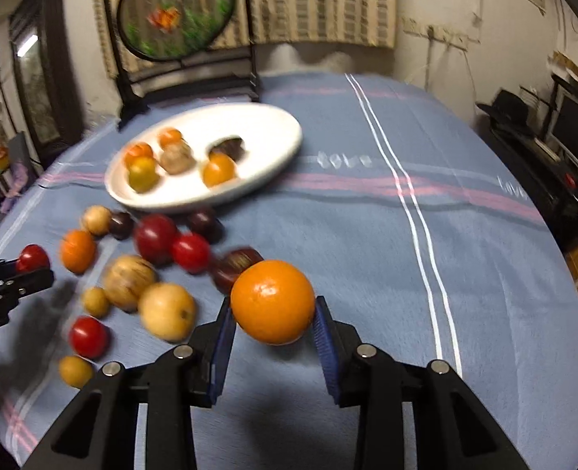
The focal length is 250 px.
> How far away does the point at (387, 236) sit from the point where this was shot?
I'd estimate 8.0 in.
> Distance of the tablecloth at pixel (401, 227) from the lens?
That's 8.2 in.
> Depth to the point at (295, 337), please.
Close to 4.3 in.
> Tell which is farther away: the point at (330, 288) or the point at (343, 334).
It's the point at (330, 288).
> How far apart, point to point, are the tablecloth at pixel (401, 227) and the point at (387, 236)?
Estimated: 0.8 in.
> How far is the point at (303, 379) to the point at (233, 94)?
Looks like 23.9 in.
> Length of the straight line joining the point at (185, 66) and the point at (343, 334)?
My estimate is 23.9 in.
